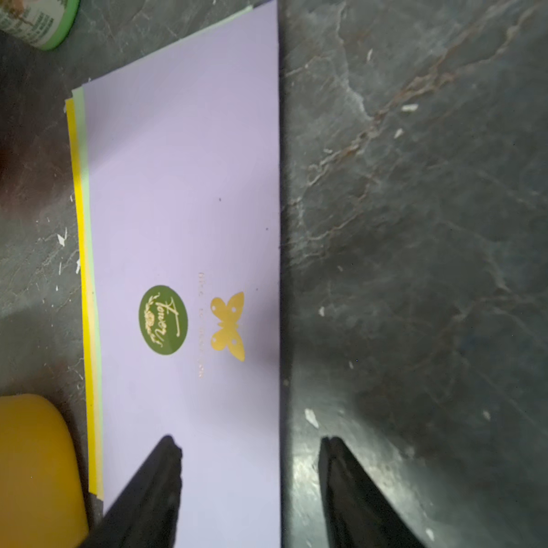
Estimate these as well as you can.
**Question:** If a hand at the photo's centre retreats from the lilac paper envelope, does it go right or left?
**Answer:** Right.

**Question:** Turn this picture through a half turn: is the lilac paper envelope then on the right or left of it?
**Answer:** Right.

